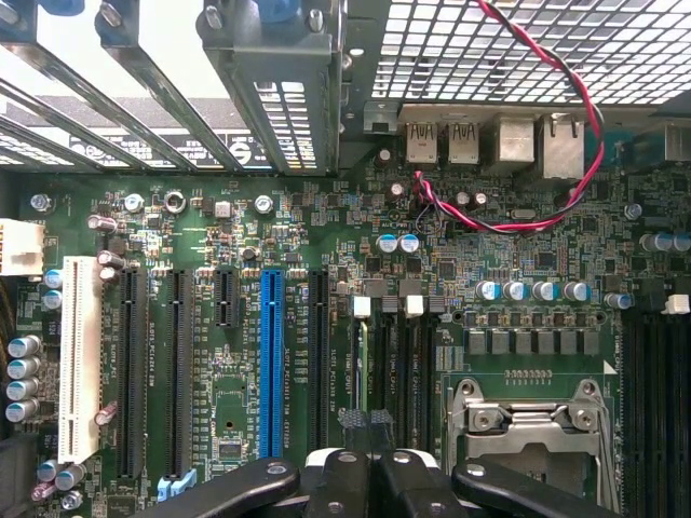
pixel (84, 142) range from camera: 159 millimeters
pixel (488, 348) depth: 190 millimeters
pixel (488, 348) to pixel (154, 111) dist: 160 millimeters
distance from camera to pixel (599, 105): 160 millimeters
